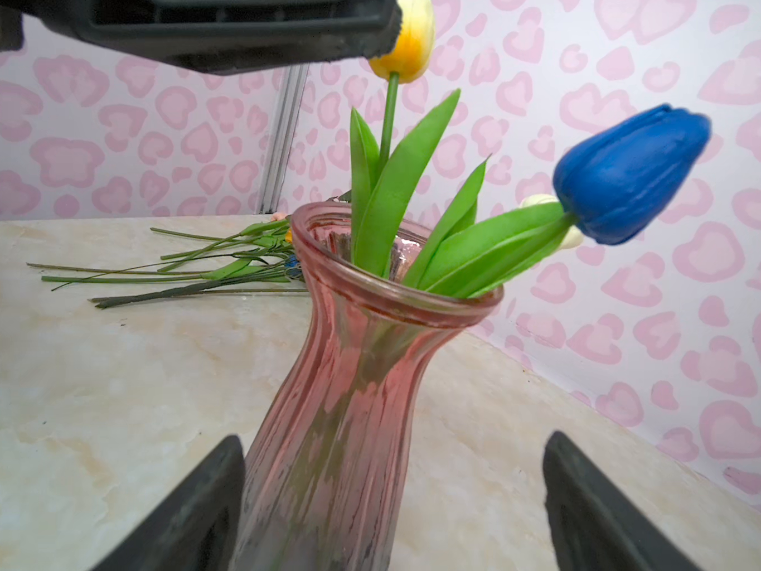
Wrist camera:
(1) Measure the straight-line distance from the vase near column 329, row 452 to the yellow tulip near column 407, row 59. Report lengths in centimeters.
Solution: I get 17.4 cm.
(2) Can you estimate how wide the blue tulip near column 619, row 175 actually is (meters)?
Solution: Best guess: 0.027 m.
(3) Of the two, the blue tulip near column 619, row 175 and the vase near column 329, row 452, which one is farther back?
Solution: That would be the vase.
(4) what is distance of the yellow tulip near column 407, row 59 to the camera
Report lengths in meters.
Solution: 0.183 m from the camera.
